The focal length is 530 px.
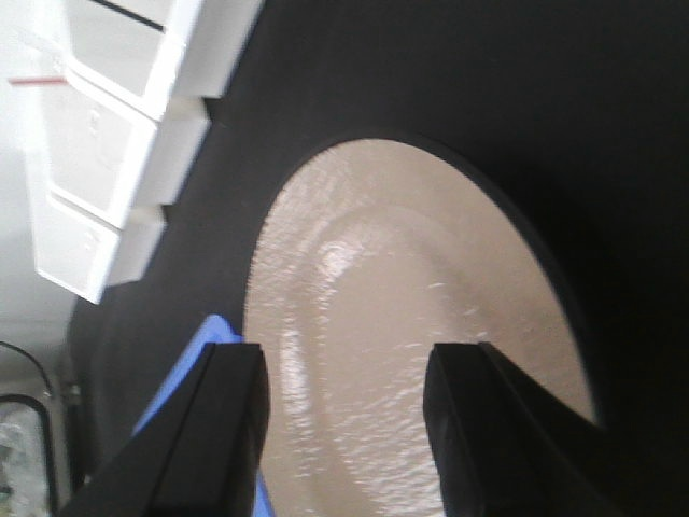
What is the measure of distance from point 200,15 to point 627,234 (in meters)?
0.324

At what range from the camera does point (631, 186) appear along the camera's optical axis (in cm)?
16.9

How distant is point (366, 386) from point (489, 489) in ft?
0.614

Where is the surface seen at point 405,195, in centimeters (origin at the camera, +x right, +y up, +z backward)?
(2.5, 1.8, -21.7)

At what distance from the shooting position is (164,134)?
1.493 ft

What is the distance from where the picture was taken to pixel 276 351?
30.3 centimetres

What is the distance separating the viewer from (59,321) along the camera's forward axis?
1.036 m

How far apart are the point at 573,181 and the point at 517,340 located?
0.059 metres

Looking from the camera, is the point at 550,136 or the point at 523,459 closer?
the point at 523,459

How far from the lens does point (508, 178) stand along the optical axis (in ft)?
0.684

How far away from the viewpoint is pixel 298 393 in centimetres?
29.0

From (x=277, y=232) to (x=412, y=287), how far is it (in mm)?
95

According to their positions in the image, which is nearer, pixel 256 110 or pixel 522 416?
pixel 522 416

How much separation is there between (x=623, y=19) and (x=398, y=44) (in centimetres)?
11.8

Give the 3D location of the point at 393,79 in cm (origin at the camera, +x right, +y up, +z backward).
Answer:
(2.5, 8.3, -27.4)

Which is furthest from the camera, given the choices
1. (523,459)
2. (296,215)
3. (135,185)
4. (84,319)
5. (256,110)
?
(84,319)

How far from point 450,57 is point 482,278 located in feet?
0.365

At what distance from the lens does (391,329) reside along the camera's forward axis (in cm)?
24.1

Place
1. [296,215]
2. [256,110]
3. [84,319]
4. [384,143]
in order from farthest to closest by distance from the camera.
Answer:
[84,319], [256,110], [296,215], [384,143]

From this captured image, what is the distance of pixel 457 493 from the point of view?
86 mm

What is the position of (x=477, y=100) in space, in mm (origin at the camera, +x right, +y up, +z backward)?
(57, 59, -227)

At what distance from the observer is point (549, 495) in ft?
0.228
